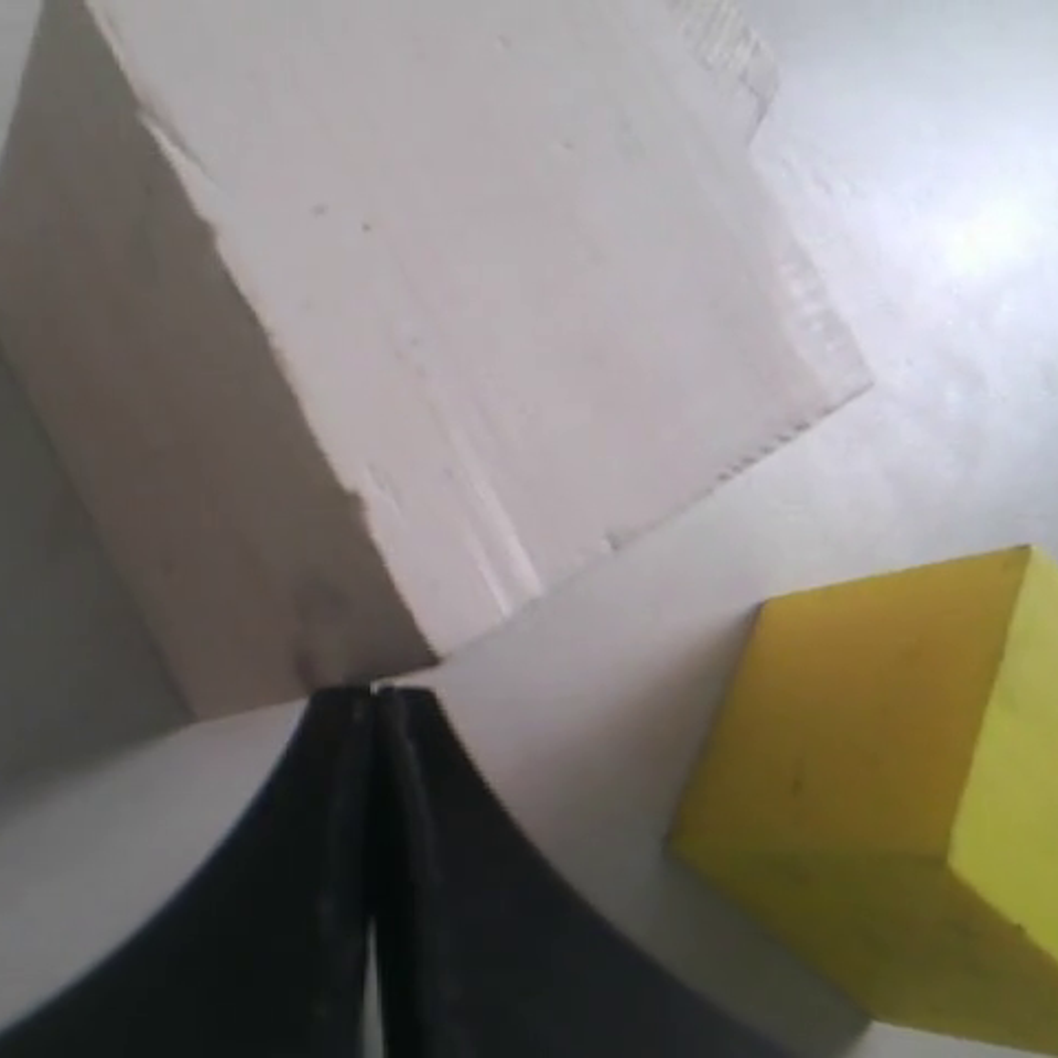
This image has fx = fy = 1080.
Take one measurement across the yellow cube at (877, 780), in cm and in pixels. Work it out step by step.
Actual span: about 8.3 cm
Opposite edges: (877, 578), (877, 1015)
Span in pixels = 1015 - 578 = 437 px
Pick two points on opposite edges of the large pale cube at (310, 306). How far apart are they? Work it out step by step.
Actual span: about 10.7 cm
Opposite edges: (36, 402), (746, 155)
Span in pixels = sqrt((746 - 36)^2 + (402 - 155)^2) = 752 px
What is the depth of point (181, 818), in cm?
16.5
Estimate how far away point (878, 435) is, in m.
0.262
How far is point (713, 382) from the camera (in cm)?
12.8
